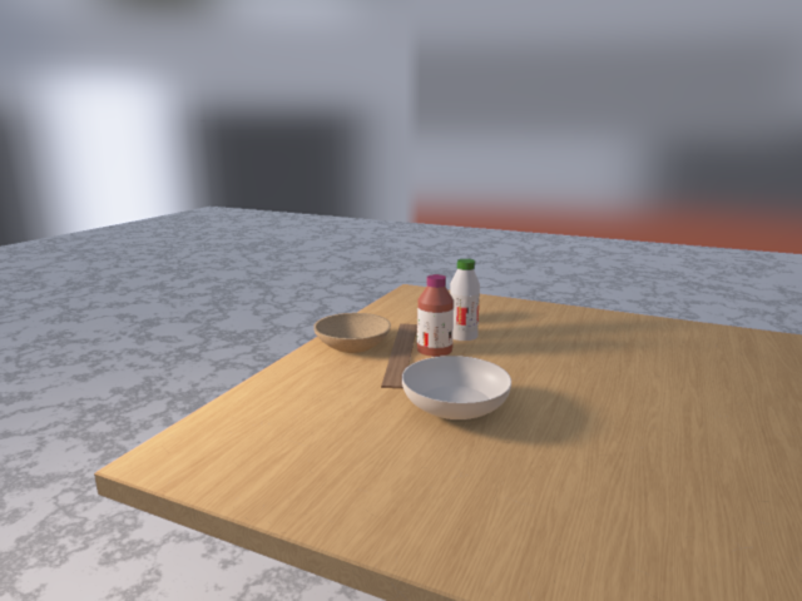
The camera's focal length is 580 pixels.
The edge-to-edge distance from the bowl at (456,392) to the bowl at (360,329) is 12.9 cm.
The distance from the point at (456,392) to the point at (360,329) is 27.1 cm.
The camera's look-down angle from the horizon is 18°.
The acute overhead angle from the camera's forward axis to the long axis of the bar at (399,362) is 6°.
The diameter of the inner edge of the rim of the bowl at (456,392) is 13.5 cm.
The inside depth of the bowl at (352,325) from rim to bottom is 3.3 cm.
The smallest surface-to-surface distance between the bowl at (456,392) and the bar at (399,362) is 2.9 cm.
